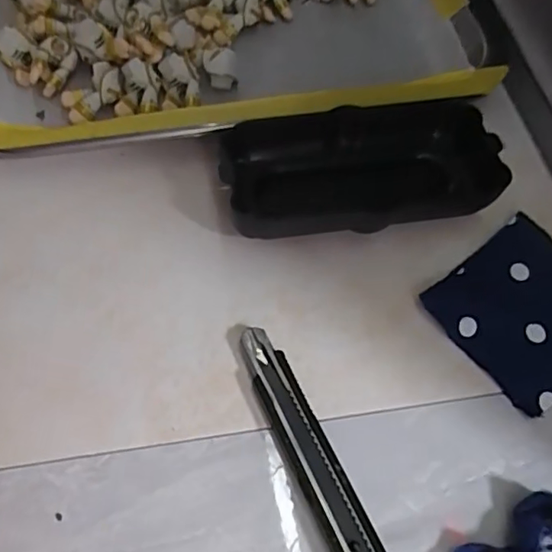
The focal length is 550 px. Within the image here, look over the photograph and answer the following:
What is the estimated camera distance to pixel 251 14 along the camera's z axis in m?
0.277

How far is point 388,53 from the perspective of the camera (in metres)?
0.301

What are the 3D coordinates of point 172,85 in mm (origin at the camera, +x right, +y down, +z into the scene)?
(-51, -91, 261)

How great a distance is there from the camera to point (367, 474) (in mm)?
190

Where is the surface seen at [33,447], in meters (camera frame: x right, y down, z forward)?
(-0.085, 0.060, 0.180)

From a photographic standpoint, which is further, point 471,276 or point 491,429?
point 471,276

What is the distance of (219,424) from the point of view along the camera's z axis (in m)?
0.193

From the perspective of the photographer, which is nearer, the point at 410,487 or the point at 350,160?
the point at 410,487

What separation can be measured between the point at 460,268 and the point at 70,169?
0.572ft

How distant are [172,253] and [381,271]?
8.6 centimetres

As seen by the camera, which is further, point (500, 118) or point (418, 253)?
point (500, 118)

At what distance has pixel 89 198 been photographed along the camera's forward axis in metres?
0.236

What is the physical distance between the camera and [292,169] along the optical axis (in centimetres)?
24.4

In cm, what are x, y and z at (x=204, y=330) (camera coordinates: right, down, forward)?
(-2.8, 2.2, 21.1)

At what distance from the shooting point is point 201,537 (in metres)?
0.174

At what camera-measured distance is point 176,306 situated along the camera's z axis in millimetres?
215

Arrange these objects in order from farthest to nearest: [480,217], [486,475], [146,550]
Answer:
[480,217], [486,475], [146,550]

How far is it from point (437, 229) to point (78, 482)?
17.0 cm

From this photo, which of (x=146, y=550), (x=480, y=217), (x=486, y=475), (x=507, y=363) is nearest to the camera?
(x=146, y=550)

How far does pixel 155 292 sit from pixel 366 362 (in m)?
0.087

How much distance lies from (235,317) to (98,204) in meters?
0.082

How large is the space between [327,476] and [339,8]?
247 millimetres

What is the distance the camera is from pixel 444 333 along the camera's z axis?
8.62 inches
